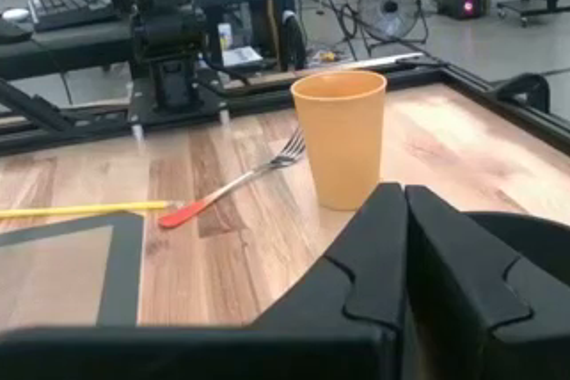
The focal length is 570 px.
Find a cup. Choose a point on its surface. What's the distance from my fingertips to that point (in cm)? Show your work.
Where the fingertips would meet: at (406, 210), depth ≈ 10.9 cm
Cup: at (340, 139), depth ≈ 47.6 cm
Forward = object depth - fingertip depth = 47.6 - 10.9 = 36.7 cm
Right of the fingertips ≈ -1.9 cm
Down from the fingertips ≈ 0.3 cm
Straight-line distance = sqrt(forward^2 + right^2 + down^2) = sqrt(36.7^2 + (-1.9)^2 + 0.3^2) = 36.8 cm
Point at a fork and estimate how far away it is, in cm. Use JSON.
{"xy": [231, 187], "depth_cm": 56.2}
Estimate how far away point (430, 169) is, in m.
0.571
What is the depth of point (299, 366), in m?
0.035
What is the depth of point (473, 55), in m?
4.508
